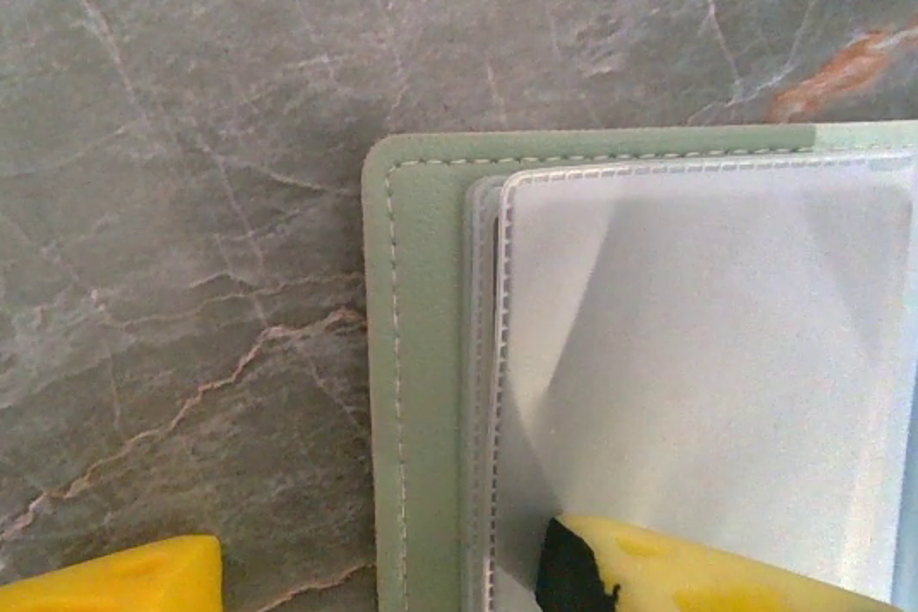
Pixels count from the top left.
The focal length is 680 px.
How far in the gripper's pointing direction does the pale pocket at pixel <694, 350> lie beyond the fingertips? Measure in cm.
1.2
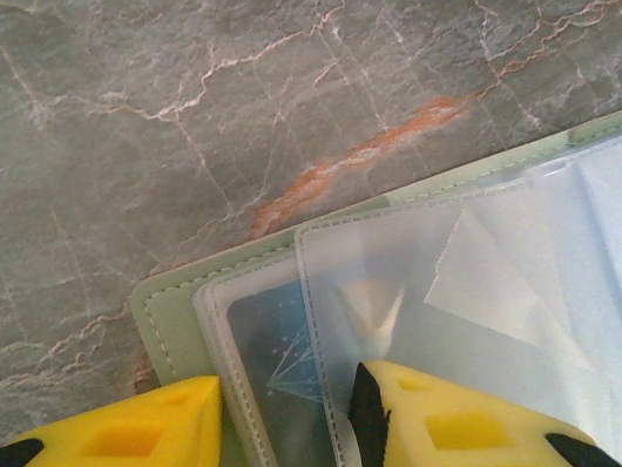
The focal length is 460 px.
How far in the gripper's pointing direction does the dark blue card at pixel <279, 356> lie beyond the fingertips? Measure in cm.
0.5
